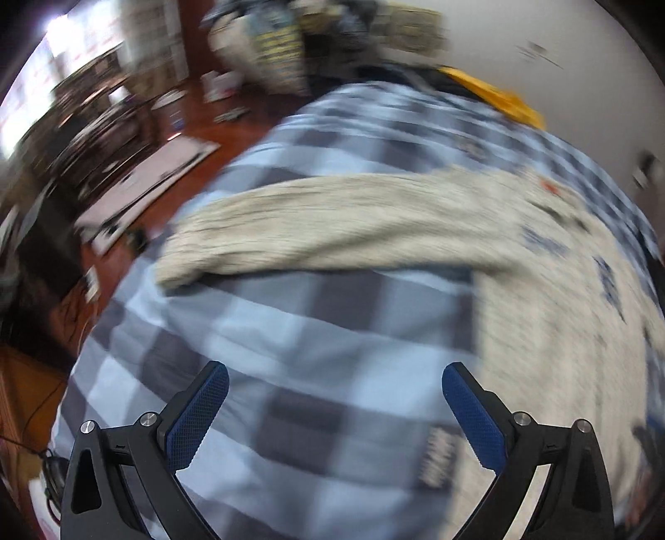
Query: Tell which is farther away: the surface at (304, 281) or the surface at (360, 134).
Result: Of the surface at (304, 281) and the surface at (360, 134), the camera is farther from the surface at (360, 134).
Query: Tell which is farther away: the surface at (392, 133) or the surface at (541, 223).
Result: Of the surface at (392, 133) and the surface at (541, 223), the camera is farther from the surface at (392, 133).
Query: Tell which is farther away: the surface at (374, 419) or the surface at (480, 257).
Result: Of the surface at (374, 419) and the surface at (480, 257), the camera is farther from the surface at (480, 257).
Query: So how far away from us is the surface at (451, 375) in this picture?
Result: The surface at (451, 375) sits 10.1 centimeters from the camera.
